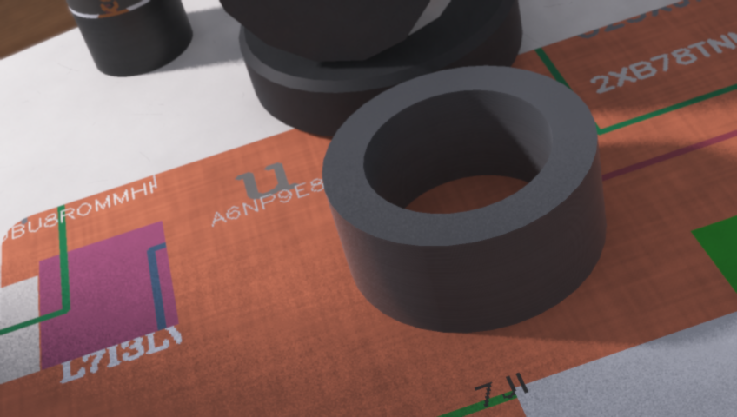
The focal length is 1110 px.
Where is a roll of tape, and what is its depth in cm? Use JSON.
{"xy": [481, 247], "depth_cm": 40.1}
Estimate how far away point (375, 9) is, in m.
0.493
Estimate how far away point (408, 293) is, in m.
0.426
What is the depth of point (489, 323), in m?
0.427
